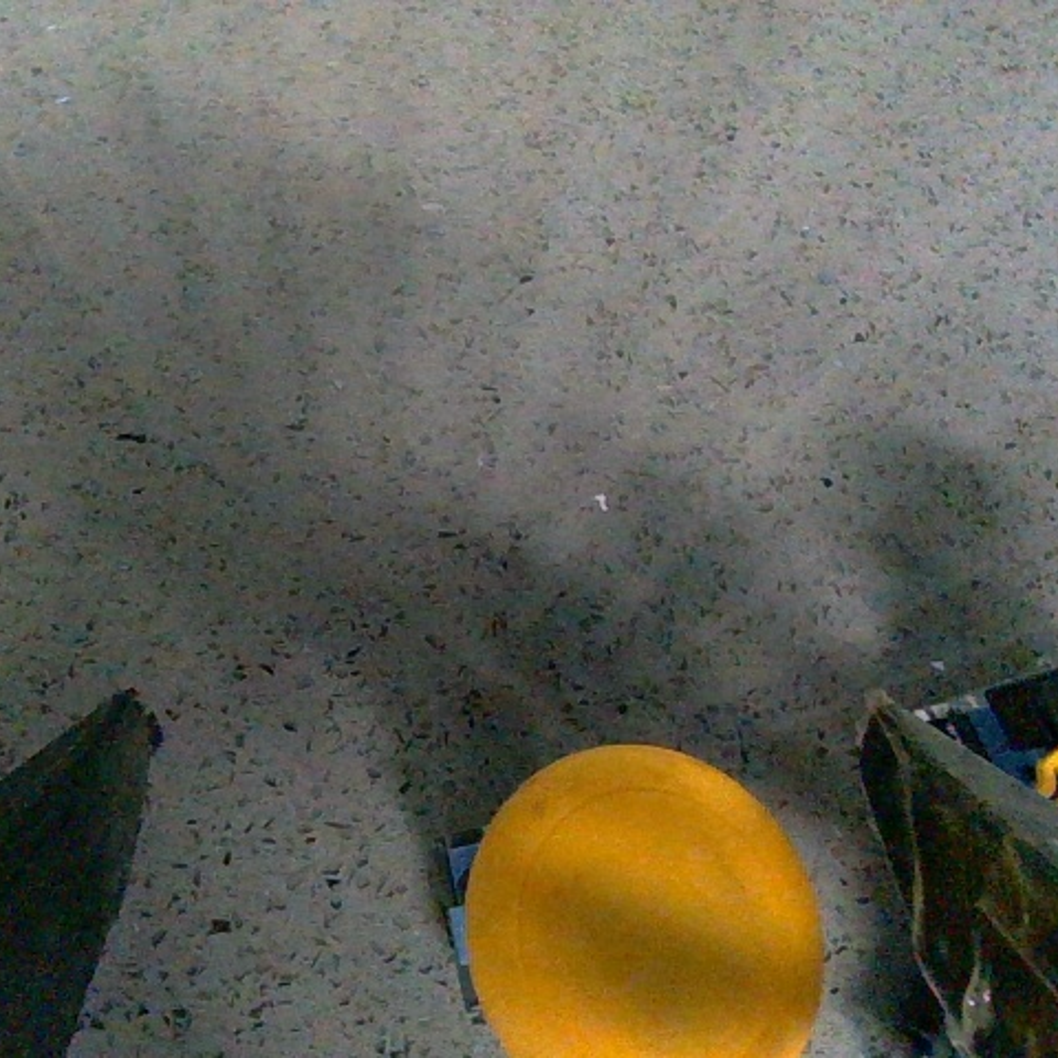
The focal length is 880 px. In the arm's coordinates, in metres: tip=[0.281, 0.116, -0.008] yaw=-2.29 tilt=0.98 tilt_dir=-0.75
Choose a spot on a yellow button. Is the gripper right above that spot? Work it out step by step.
Yellow button: at (644, 904)
Going straight down, the gripper lands at: (442, 819)
Error right in the image ≈ 0.013 m
Error up in the image ≈ -0.019 m
Image right, in the arm's axes = (cos(yaw), sin(yaw)) = (cos(-2.29), sin(-2.29)) = (-0.659, -0.752)
Image up, in the arm's axes = (-sin(yaw), cos(yaw)) = (0.752, -0.659)
Move = error right × image right + error up × image up = 0.013 × (-0.659, -0.752) + (-0.019) × (0.752, -0.659) = (-0.023, 0.003) m
New position = tip + move = (0.281, 0.116) + (-0.023, 0.003) = (0.258, 0.119) m
Length of the move = √((-0.023)² + 0.003²) = 0.023 m
Lined up (within 0.02 m)? 0.023 ≥ 0.02, so no
